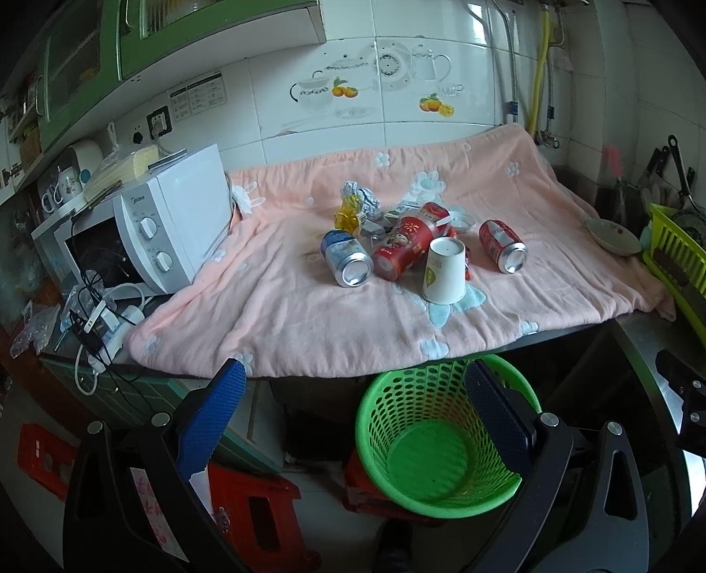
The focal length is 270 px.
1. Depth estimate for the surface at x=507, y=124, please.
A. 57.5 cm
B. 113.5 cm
A.
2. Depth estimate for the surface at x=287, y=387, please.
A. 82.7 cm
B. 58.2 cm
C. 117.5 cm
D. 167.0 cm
A.
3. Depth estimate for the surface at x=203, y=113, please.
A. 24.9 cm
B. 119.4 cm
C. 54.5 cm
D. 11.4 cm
C.
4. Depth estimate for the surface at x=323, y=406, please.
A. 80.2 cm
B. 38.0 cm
A.
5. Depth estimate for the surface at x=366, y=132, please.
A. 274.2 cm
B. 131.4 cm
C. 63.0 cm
C.
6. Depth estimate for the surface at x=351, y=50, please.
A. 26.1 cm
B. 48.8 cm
B.
